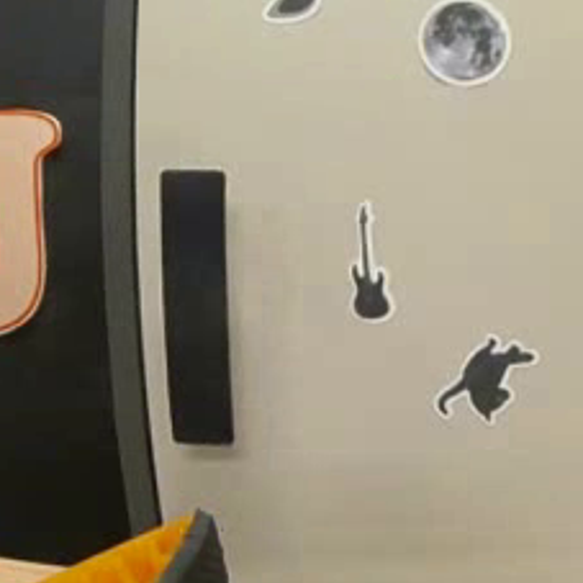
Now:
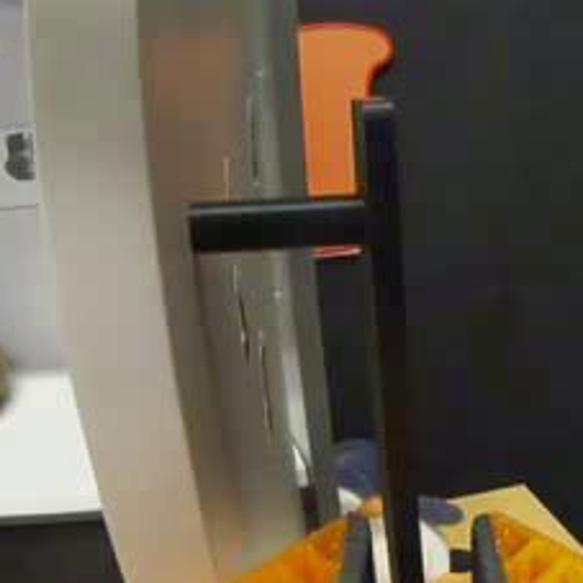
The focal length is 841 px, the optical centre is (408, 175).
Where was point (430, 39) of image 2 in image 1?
out of view
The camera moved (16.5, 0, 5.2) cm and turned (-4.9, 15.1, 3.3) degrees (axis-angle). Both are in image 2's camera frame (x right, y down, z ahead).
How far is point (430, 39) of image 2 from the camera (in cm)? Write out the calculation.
In image 1: out of view, so can't triangulate
Depth ≈ 103.4 cm
